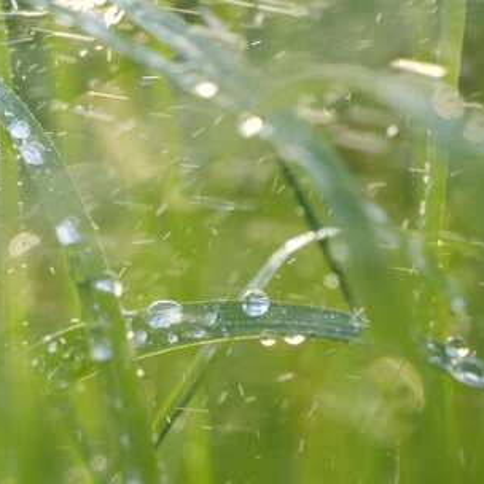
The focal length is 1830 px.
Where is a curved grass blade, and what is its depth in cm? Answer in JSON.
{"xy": [210, 351], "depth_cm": 24.7}
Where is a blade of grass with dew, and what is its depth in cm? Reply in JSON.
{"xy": [198, 335], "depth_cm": 23.1}
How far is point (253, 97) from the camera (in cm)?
20.8
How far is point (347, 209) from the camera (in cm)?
19.1
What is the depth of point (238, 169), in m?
0.325
